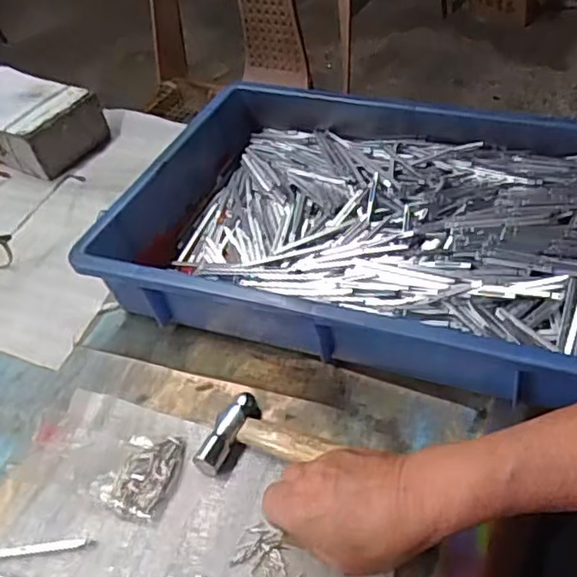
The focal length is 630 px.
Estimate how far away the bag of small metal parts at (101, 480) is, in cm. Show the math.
Opposite edges: (37, 443), (184, 459)
Physical span ~ 10.3 cm
Apparent span = sqrt((184 - 37)**2 + (459 - 443)**2) = 148 px
Depth = focal length * physical span / apparent span = 630 * 10.3 / 148 = 43.8 cm
